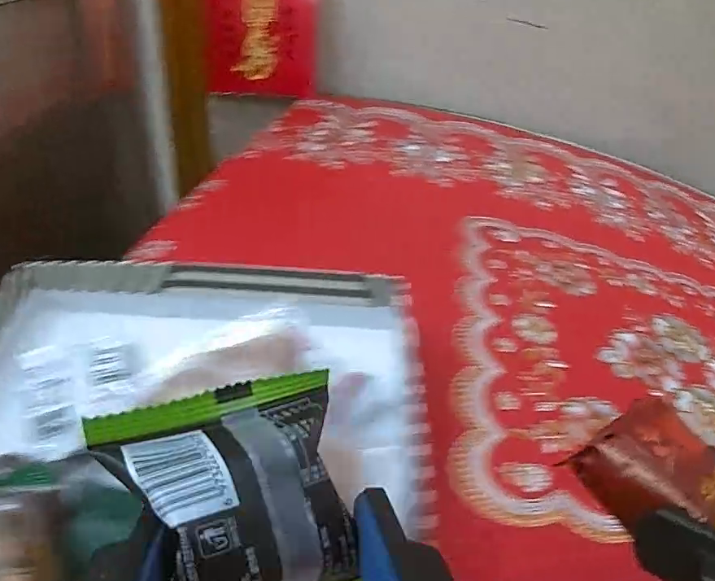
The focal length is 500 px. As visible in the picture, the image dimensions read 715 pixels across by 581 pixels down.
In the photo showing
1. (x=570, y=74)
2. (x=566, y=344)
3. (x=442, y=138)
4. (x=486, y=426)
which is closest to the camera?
(x=486, y=426)

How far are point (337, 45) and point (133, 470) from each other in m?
0.69

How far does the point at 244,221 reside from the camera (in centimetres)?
37.4

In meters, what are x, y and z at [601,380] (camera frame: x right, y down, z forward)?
(0.154, 0.049, 0.281)

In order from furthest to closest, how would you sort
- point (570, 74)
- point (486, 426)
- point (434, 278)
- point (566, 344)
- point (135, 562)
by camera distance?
point (570, 74) → point (434, 278) → point (566, 344) → point (486, 426) → point (135, 562)

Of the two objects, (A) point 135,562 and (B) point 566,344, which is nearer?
(A) point 135,562

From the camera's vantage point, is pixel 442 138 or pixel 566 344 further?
pixel 442 138

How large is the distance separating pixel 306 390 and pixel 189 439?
3.3 cm

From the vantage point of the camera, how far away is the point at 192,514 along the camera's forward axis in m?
0.09

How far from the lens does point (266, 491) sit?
9.7 centimetres

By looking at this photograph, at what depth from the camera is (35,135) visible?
436mm

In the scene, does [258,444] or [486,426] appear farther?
[486,426]

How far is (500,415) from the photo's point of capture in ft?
0.81

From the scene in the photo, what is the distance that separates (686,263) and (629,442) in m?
0.42

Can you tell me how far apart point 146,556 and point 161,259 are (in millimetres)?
273

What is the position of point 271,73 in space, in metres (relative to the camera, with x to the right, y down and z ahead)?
(-0.111, -0.318, 0.671)

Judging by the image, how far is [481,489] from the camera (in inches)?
8.32

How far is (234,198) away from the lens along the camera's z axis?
0.40 meters

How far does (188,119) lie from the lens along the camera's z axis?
2.273ft

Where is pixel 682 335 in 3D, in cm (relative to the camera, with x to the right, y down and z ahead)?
(26.1, 2.3, 33.6)

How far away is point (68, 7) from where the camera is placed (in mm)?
432

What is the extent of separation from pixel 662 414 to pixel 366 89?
25.75 inches

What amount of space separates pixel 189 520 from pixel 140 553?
1.3 cm
